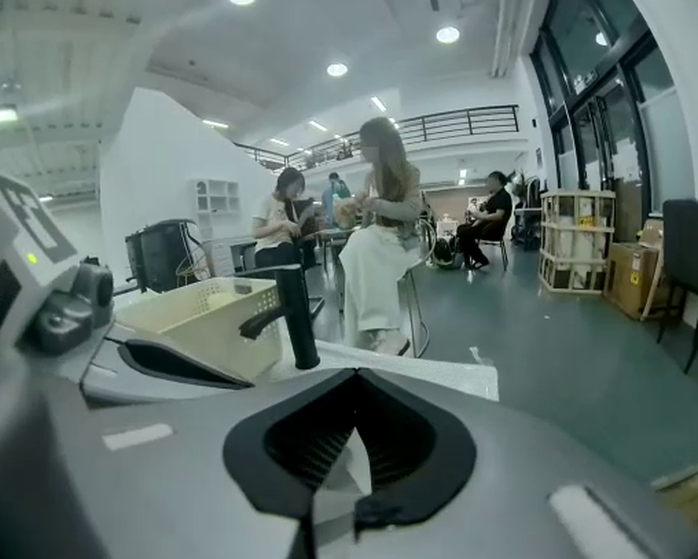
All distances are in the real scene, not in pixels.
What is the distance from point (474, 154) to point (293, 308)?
239.73 inches

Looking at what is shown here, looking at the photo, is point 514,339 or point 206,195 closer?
point 514,339

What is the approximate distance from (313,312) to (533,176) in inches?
203.68

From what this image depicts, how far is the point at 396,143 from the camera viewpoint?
952 millimetres

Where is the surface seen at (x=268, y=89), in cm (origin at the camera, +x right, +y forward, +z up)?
(-255.6, 475.5, 579.1)

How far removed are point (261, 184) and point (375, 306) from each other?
15.939 ft

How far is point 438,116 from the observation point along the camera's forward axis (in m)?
4.351

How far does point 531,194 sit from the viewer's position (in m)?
3.250

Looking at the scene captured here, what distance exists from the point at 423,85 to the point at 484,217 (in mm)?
5134

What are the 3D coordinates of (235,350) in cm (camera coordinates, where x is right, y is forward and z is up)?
(-16.5, 27.7, -10.5)

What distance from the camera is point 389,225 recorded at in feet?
3.479

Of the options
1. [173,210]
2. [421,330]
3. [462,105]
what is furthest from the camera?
[462,105]

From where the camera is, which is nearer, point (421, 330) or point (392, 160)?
point (392, 160)

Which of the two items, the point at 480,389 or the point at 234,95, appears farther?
the point at 234,95

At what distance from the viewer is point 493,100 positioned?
3.500m

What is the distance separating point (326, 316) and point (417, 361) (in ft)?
4.686

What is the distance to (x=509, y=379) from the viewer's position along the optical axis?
756 mm

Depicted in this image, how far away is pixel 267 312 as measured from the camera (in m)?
0.279

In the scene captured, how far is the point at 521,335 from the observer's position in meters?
1.006

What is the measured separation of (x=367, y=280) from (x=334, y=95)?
7.099 m

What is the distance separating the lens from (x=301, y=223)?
1.696 meters

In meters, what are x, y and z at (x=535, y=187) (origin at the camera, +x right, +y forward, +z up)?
(3.839, 3.126, 1.868)

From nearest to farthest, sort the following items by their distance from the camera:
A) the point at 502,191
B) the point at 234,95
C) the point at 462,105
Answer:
1. the point at 502,191
2. the point at 462,105
3. the point at 234,95
